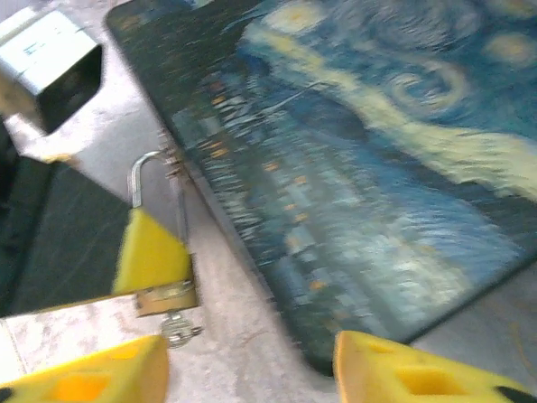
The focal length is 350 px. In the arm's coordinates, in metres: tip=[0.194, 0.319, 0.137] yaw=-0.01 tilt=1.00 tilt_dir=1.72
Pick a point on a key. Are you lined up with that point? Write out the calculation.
Key: pixel (179, 331)
Spot straight below the gripper: (306, 385)
Offset right in the image ≈ -0.048 m
Offset up in the image ≈ 0.019 m
Image right, in the arm's axes = (cos(yaw), sin(yaw)) = (cos(-0.01), sin(-0.01)) = (1.000, -0.010)
Image up, in the arm's axes = (-sin(yaw), cos(yaw)) = (0.010, 1.000)
Move = offset right · image right + offset up · image up = -0.048 · (1.000, -0.010) + 0.019 · (0.010, 1.000) = (-0.048, 0.019) m
Goal = tip + move = (0.194, 0.319) + (-0.048, 0.019) = (0.146, 0.338) m
Distance to move = √((-0.048)² + 0.019²) = 0.052 m
Lined up (within 0.02 m)? 0.052 ≥ 0.02, so no
